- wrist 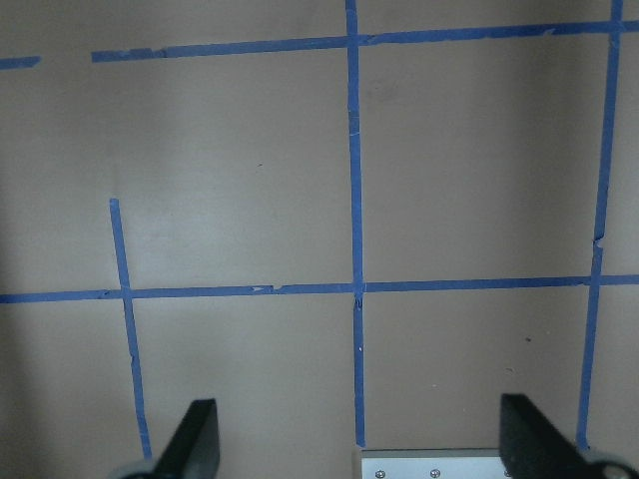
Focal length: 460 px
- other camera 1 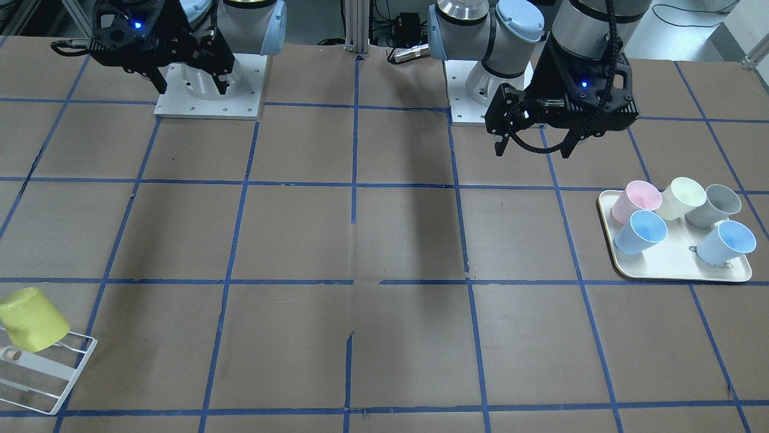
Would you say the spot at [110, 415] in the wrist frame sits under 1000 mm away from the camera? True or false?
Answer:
True.
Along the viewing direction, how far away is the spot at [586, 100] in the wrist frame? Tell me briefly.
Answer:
432 mm, roughly.
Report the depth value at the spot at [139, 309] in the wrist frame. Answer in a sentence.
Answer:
The depth is 499 mm.
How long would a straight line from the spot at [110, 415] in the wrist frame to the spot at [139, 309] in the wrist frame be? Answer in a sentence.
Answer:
I'd say 137 mm.
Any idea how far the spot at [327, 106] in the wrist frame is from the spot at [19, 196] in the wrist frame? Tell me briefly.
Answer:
Around 330 mm.
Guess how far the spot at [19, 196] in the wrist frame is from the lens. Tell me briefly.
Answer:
478 mm, roughly.
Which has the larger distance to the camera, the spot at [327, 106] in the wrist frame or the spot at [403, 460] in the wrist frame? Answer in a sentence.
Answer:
The spot at [403, 460] in the wrist frame is further.
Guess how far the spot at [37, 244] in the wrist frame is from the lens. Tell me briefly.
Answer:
Looks like 488 mm.
